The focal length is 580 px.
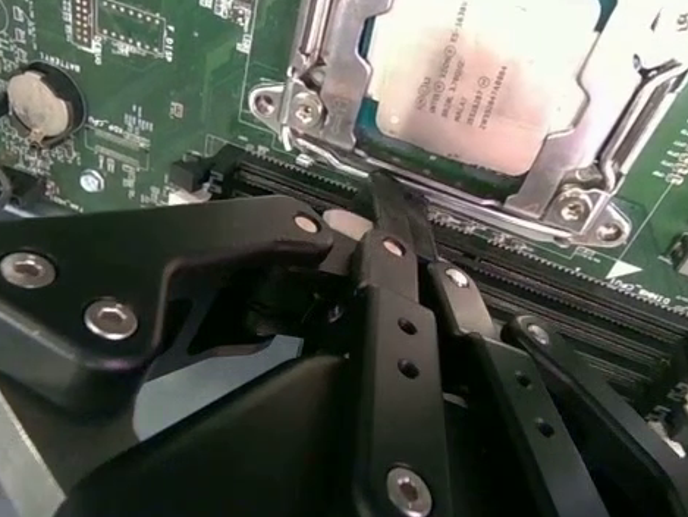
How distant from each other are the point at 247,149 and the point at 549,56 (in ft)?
0.275

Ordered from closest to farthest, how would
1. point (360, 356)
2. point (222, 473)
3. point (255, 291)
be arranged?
point (222, 473) → point (360, 356) → point (255, 291)

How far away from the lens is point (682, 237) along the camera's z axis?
142mm

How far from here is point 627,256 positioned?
0.150m

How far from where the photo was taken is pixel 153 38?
0.152 m

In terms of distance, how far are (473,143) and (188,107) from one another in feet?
0.262

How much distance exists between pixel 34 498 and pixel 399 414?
4.4 centimetres

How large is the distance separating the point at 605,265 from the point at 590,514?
9.3 centimetres

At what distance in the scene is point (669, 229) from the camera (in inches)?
5.61

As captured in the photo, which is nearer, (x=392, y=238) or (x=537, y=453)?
(x=537, y=453)

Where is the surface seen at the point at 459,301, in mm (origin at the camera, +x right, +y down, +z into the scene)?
(24, 9, 119)

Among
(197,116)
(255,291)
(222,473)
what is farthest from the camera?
(197,116)

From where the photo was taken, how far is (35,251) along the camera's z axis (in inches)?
2.99

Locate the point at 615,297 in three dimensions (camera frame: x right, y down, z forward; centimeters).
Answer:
(7.3, 1.0, 15.5)

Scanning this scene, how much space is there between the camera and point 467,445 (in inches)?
3.46

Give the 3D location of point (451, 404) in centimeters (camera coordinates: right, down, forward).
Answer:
(1.8, 2.4, 9.7)

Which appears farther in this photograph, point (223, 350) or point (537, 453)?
point (223, 350)

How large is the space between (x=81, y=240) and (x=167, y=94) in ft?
0.299

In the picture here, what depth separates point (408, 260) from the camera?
12.1cm

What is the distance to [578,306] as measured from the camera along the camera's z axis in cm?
16.2

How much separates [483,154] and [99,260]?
3.58 inches

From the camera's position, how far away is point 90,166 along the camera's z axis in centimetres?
18.4

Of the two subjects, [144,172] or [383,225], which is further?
[144,172]
